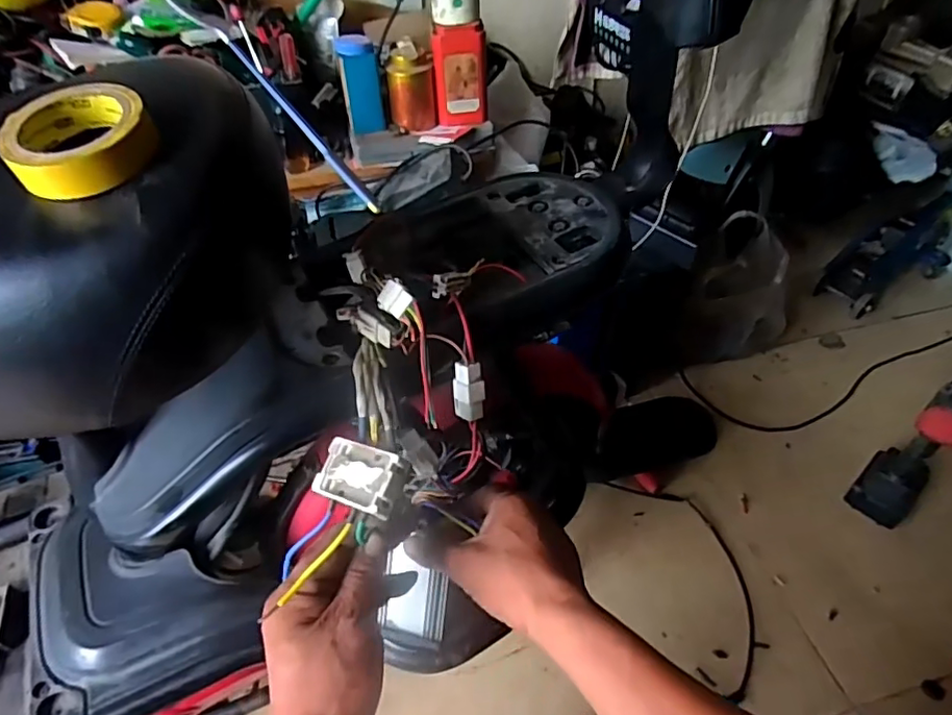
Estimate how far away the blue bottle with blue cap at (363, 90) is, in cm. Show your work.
Endpoints: (351, 34), (371, 133)
Physical size ≈ 16.4 cm
Size in the image = √((371 − 351)² + (133 − 34)²) = 101 px
Focal length ≈ 600 px
Depth = focal length × physical size / size in the image = 600 × 16.4 / 101 = 97.4 cm
